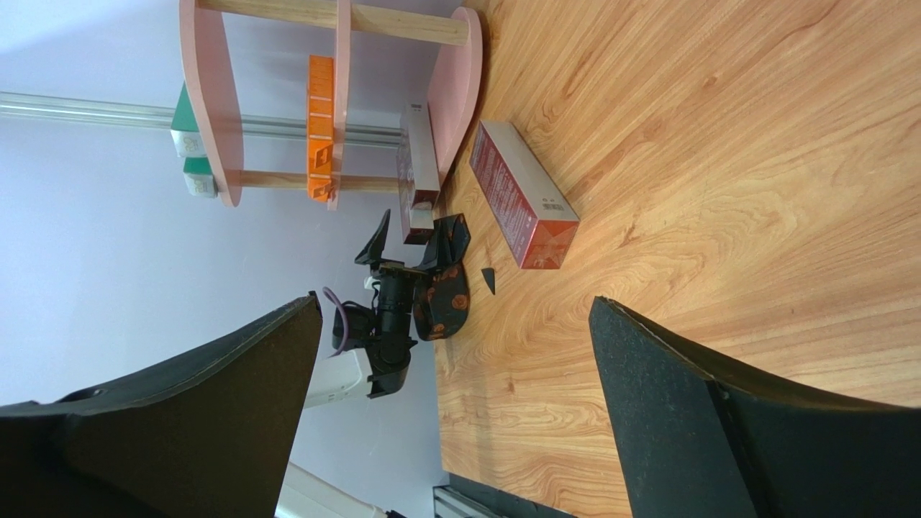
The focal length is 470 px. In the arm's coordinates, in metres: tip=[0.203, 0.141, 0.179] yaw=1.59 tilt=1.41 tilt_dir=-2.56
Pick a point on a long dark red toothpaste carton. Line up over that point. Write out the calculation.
Long dark red toothpaste carton: at (532, 211)
Going straight down, the gripper lands at: (837, 307)
Offset right in the picture ≈ -0.207 m
Offset up in the picture ≈ 0.082 m
Picture right, in the arm's axes = (cos(yaw), sin(yaw)) = (cos(1.59), sin(1.59)) = (-0.019, 1.000)
Picture up, in the arm's axes = (-sin(yaw), cos(yaw)) = (-1.000, -0.019)
Move = offset right * picture right + offset up * picture up = -0.207 * (-0.019, 1.000) + 0.082 * (-1.000, -0.019) = (-0.078, -0.209) m
Target = tip + move = (0.203, 0.141) + (-0.078, -0.209) = (0.125, -0.068) m
Length of the move = sqrt((-0.078)^2 + (-0.209)^2) = 0.223 m
Already lined up (within 0.02 m)? 0.223 >= 0.02, so no
